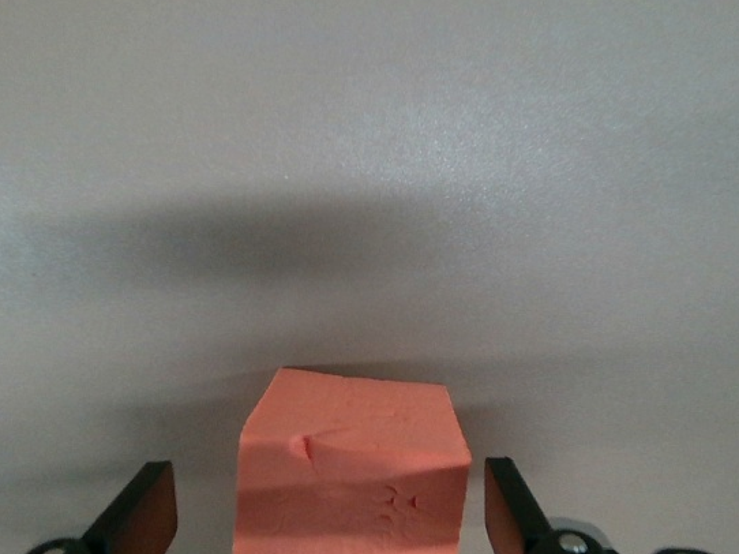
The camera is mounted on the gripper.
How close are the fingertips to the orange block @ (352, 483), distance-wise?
2.5 cm
